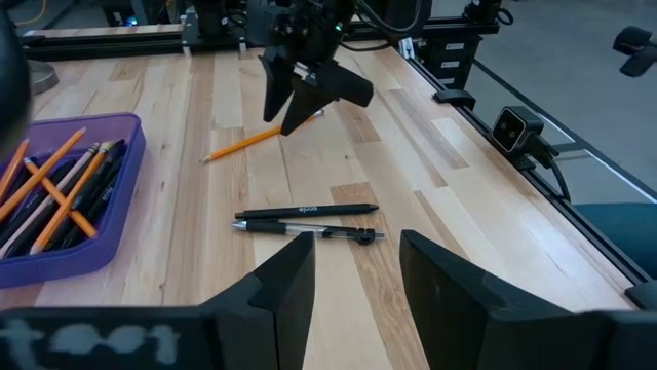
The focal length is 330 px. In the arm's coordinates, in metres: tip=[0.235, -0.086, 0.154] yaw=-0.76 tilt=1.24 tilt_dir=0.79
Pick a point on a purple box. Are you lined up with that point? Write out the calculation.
Purple box: pixel (26, 270)
Where the gripper would land if lowered straight down: below the picture
Error right in the picture ≈ -0.245 m
Error up in the picture ≈ 0.088 m
Picture right, in the arm's axes = (cos(yaw), sin(yaw)) = (cos(-0.76), sin(-0.76)) = (0.725, -0.689)
Picture up, in the arm's axes = (-sin(yaw), cos(yaw)) = (0.689, 0.725)
Move = error right × picture right + error up × picture up = -0.245 × (0.725, -0.689) + 0.088 × (0.689, 0.725) = (-0.117, 0.233) m
Target = tip + move = (0.235, -0.086) + (-0.117, 0.233) = (0.118, 0.147) m
Length of the move = √((-0.117)² + 0.233²) = 0.261 m
Lined up (within 0.02 m)? 0.261 ≥ 0.02, so no
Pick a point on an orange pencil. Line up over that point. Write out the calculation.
Orange pencil: pixel (74, 139)
Where the gripper would land if lowered straight down: below the picture
Error right in the picture ≈ -0.301 m
Error up in the picture ≈ 0.256 m
Picture right, in the arm's axes = (cos(yaw), sin(yaw)) = (cos(-0.76), sin(-0.76)) = (0.725, -0.689)
Picture up, in the arm's axes = (-sin(yaw), cos(yaw)) = (0.689, 0.725)
Move = error right × picture right + error up × picture up = -0.301 × (0.725, -0.689) + 0.256 × (0.689, 0.725) = (-0.042, 0.393) m
Target = tip + move = (0.235, -0.086) + (-0.042, 0.393) = (0.193, 0.307) m
Length of the move = √((-0.042)² + 0.393²) = 0.395 m
Lined up before the move (within 0.02 m)? 0.395 ≥ 0.02, so no
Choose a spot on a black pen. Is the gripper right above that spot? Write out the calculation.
Black pen: pixel (363, 235)
Where the gripper would land if lowered straight down: below the picture
Error right in the picture ≈ 0.026 m
Error up in the picture ≈ 0.142 m
Picture right, in the arm's axes = (cos(yaw), sin(yaw)) = (cos(-0.76), sin(-0.76)) = (0.725, -0.689)
Picture up, in the arm's axes = (-sin(yaw), cos(yaw)) = (0.689, 0.725)
Move = error right × picture right + error up × picture up = 0.026 × (0.725, -0.689) + 0.142 × (0.689, 0.725) = (0.117, 0.085) m
Target = tip + move = (0.235, -0.086) + (0.117, 0.085) = (0.352, -0.001) m
Length of the move = √(0.117² + 0.085²) = 0.145 m
Lined up (within 0.02 m)? 0.145 ≥ 0.02, so no
